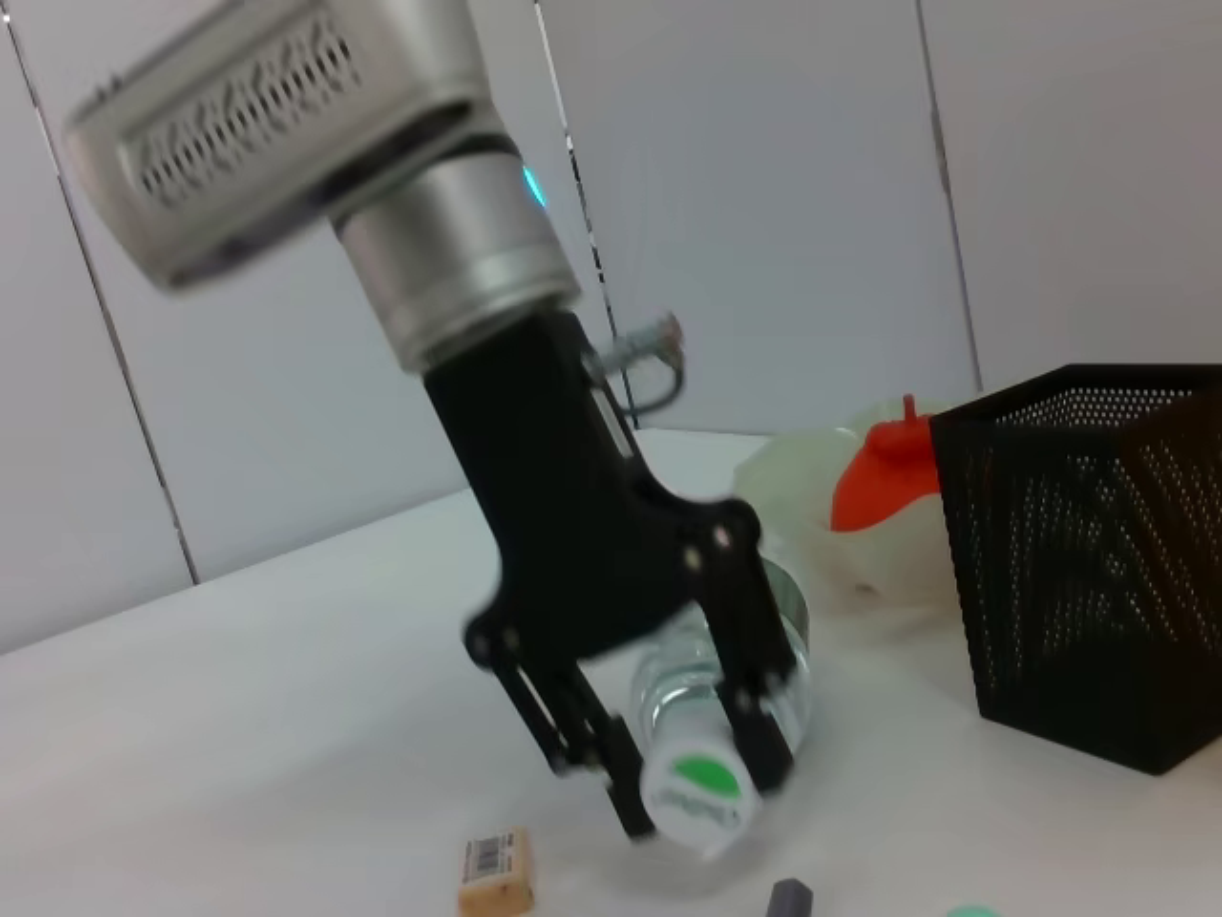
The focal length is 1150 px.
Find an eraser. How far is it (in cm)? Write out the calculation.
Location: (493, 889)
Endpoints: (464, 872), (529, 872)
Size in the image = 529 - 464 = 65 px
Real size ≈ 2.1 cm
Depth = focal length · real size / size in the image = 1150 · 2.1 / 65 = 37.2 cm
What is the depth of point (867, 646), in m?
0.489
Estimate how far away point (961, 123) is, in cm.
67.4
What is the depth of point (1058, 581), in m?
0.358
